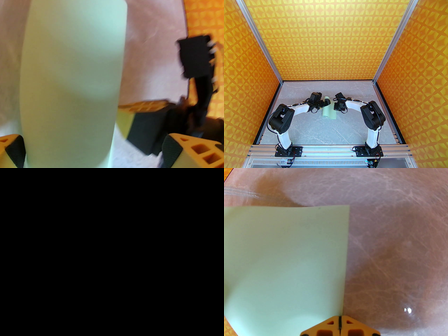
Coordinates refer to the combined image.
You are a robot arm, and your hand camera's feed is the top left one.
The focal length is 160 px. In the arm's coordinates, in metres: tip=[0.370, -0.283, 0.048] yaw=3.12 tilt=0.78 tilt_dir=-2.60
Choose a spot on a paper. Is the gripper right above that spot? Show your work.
Paper: at (71, 70)
Where the gripper would land: (80, 138)
Offset right in the image ~ -0.010 m
Offset up in the image ~ 0.044 m
Image right, in the arm's axes = (cos(yaw), sin(yaw)) = (cos(3.12), sin(3.12)) = (-1.000, 0.022)
Image up, in the arm's axes = (-sin(yaw), cos(yaw)) = (-0.022, -1.000)
Move = offset right * image right + offset up * image up = -0.010 * (-1.000, 0.022) + 0.044 * (-0.022, -1.000) = (0.009, -0.044) m
New position = tip + move = (0.370, -0.283) + (0.009, -0.044) = (0.379, -0.327) m
Length of the move = sqrt(0.009**2 + (-0.044)**2) = 0.045 m
Lined up (within 0.02 m)? 0.045 >= 0.02, so no
